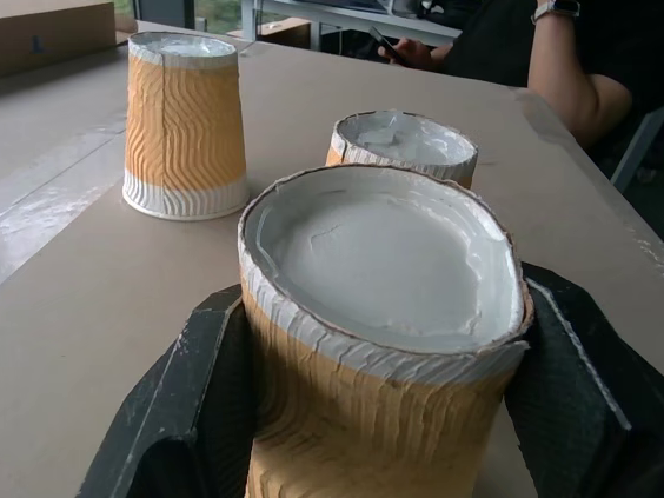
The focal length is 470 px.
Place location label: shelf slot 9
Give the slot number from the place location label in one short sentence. The slot number is 9.
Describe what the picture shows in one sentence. A dark gripper holds an upside-down orange and white paper cup above a table with two similar cups on it, while a person sits in the background holding a phone.
depth of the spot at pixel column 548, row 27
Reply in plain English. 71.4 centimetres.
What is the distance between the camera and the seated person at column 578, row 48? Reply in plain English. It's roughly 74.6 centimetres from the lens.
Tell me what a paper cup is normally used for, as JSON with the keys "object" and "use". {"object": "paper cup", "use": "holding drinks"}
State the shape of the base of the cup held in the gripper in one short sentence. The base of the cup is round, slightly squeezed into an oval.
